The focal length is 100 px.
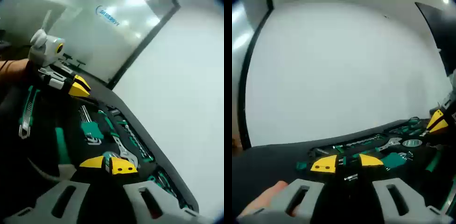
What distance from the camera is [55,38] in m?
0.14

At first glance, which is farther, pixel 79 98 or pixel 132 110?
pixel 132 110

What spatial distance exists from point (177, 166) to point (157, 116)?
34.1 cm

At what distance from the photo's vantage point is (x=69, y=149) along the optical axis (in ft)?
0.44

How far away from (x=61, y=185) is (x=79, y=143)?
0.361 ft

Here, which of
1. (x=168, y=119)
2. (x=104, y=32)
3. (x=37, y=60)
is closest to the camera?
(x=37, y=60)

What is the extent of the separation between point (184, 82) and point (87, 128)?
0.62 meters

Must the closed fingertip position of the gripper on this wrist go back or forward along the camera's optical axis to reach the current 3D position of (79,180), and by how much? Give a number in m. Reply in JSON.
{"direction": "back", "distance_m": 0.070}

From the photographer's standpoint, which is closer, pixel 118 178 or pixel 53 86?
pixel 118 178

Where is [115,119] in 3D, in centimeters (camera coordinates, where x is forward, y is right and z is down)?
(33.2, 1.2, 2.6)

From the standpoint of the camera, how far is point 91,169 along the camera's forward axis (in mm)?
76

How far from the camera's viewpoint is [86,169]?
0.243 feet

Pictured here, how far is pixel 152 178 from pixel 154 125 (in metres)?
0.44

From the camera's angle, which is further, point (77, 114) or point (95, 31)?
point (95, 31)

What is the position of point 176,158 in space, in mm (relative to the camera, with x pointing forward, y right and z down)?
(418, 363, 260)

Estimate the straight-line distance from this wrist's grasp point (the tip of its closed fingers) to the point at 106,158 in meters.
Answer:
0.05

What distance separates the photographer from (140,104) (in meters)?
0.70

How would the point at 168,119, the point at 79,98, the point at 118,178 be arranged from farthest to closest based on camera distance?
the point at 168,119 → the point at 79,98 → the point at 118,178

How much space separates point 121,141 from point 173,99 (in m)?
0.48

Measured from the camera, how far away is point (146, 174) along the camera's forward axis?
190 millimetres

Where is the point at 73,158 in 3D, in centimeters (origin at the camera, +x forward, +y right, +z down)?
(12.4, -5.5, 6.8)

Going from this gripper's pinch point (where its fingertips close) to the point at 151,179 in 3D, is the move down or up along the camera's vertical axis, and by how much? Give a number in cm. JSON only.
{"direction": "down", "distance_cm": 10.7}

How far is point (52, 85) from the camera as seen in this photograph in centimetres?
17.9

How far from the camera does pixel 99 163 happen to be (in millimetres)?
88

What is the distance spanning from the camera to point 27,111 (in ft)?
0.40

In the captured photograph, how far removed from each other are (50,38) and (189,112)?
25.97 inches

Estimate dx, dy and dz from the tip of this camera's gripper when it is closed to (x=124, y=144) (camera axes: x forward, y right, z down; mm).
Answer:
(111, 25, 28)
